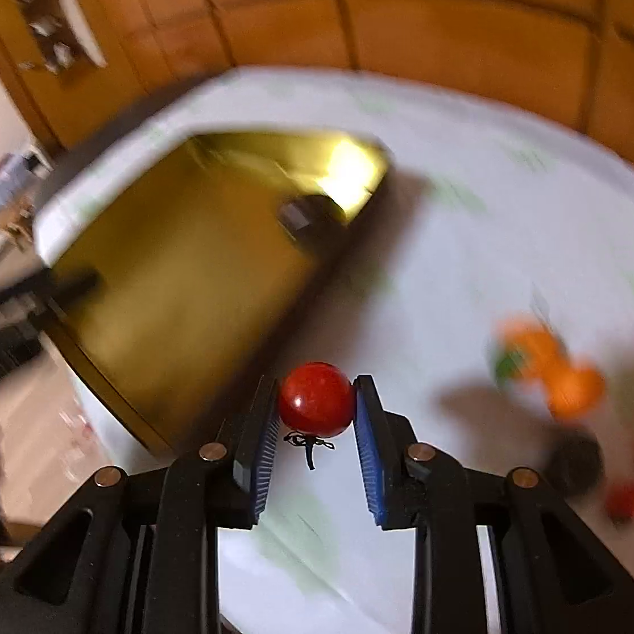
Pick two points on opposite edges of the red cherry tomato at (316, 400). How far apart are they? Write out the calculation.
True span ≈ 2.4 cm
Opposite edges: (310, 435), (324, 363)
Span in the image = √((324 - 310)² + (435 - 363)²) = 73 px
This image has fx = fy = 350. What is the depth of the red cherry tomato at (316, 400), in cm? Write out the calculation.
Depth = focal length · true span / span in the image = 350 · 2.4 / 73 = 11.5 cm
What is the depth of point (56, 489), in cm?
73.0
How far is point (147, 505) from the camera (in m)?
0.06
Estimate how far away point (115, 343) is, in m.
0.27
